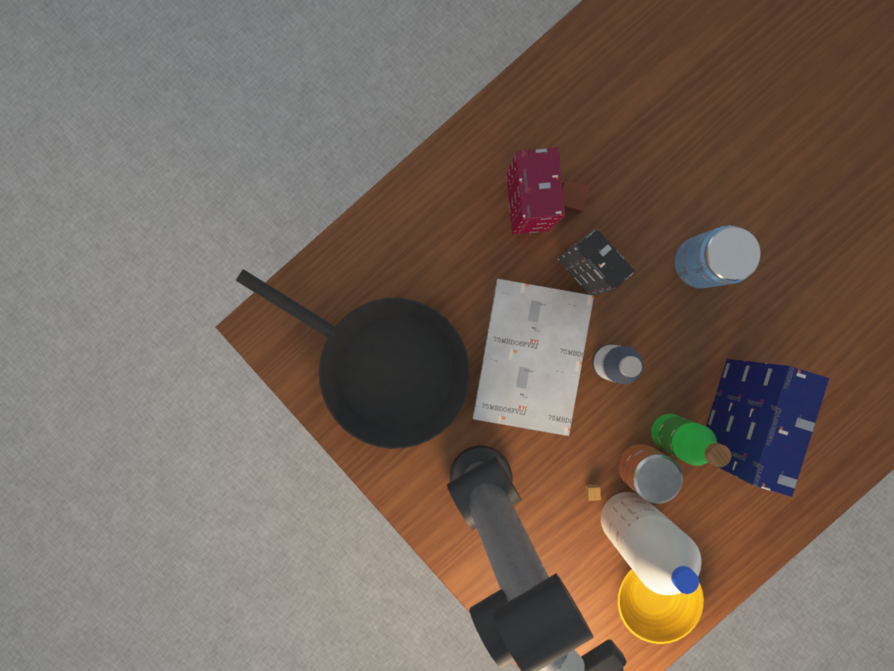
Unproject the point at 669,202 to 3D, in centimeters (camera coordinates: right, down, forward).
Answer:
(36.5, -21.8, 124.4)

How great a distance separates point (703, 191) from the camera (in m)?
1.243

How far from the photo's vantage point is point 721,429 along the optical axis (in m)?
1.179

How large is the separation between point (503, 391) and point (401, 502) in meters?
0.250

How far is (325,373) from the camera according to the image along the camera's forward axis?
1.213m

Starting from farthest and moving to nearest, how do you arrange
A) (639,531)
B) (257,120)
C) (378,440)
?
(257,120) > (378,440) > (639,531)

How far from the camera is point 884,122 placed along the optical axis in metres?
1.242

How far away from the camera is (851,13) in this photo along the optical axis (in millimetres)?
1240

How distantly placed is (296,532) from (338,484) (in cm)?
16.0

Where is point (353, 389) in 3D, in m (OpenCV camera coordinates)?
(-0.153, 0.089, 1.243)

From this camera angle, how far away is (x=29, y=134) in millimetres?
1902

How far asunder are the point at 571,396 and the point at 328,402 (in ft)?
1.275

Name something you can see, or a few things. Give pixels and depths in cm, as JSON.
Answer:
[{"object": "book", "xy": [533, 357], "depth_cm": 122.5}]

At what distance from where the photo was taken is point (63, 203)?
190.3 cm

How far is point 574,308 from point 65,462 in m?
1.402

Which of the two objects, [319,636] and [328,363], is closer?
[328,363]

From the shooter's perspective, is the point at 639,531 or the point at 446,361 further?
the point at 446,361

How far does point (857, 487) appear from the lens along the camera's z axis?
1249mm
